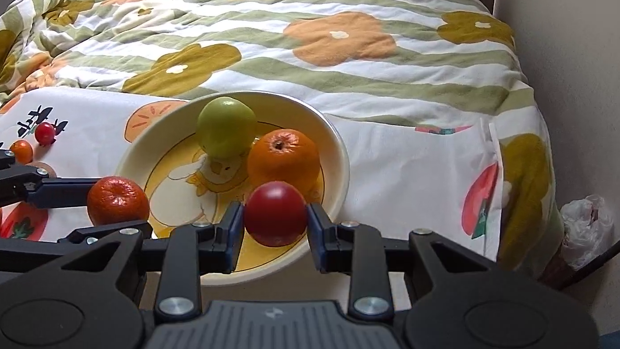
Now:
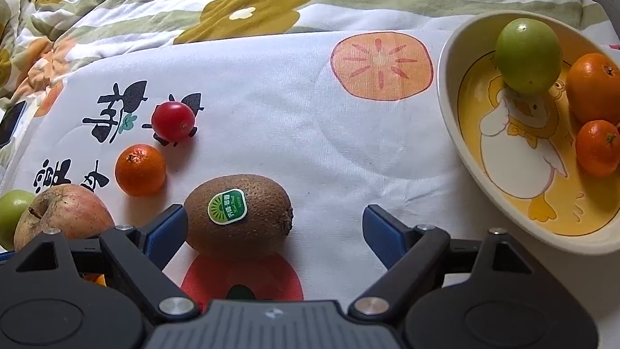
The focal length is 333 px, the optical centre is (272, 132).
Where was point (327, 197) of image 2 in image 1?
hidden
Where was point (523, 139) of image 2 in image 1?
[194, 187]
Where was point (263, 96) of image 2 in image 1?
[89, 130]
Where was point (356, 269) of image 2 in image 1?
[67, 226]
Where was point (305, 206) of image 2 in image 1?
hidden
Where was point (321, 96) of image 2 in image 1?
[111, 136]
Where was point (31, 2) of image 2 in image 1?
[44, 19]
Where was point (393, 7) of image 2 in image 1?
[292, 80]
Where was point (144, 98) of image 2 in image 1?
[46, 118]
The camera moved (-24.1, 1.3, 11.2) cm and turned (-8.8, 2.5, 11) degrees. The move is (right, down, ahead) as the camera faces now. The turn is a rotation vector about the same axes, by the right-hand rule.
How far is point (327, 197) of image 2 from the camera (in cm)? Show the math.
Match in image 1: hidden, so can't triangulate
Depth: about 19.4 cm
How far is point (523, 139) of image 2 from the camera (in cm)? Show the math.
Match in image 1: (194, 187)
Lens distortion: too large to triangulate
Depth: about 17.5 cm
